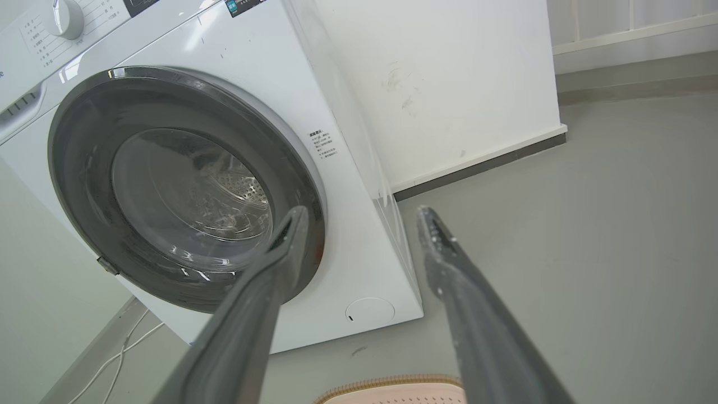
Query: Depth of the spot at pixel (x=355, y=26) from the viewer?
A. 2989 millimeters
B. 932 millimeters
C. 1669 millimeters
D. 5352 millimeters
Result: B.
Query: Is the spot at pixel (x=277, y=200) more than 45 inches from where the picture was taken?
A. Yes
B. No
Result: B.
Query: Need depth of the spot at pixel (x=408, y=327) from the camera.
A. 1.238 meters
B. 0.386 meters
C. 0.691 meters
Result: C.
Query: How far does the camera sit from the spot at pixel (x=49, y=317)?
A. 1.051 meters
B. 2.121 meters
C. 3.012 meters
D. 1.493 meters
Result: A.
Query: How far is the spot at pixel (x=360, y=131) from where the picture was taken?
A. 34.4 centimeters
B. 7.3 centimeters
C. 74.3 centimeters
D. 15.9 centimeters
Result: C.
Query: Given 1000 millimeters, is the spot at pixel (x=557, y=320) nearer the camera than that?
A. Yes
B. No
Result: A.
